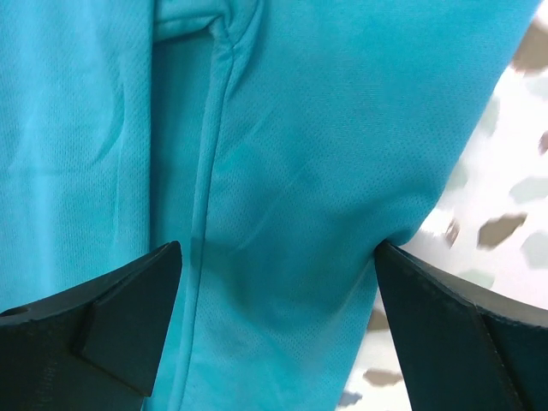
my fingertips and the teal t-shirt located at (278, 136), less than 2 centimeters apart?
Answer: no
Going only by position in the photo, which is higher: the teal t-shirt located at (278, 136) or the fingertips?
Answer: the teal t-shirt located at (278, 136)
